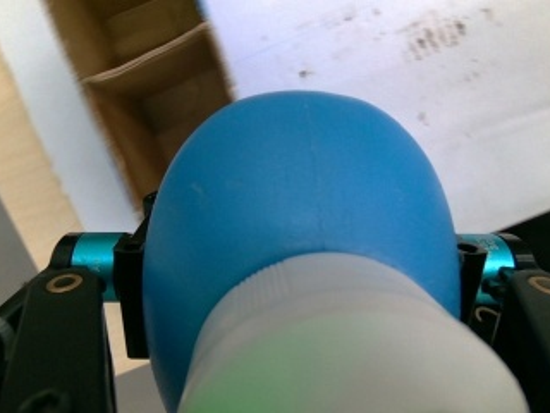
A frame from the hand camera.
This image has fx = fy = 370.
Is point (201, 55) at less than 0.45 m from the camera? yes
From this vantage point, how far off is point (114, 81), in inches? around 10.3 in
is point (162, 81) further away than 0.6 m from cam no
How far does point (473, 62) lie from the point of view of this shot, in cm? around 43.3 cm
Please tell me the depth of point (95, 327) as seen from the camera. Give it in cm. around 6.7 cm
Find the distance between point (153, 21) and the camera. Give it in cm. around 39.0 cm
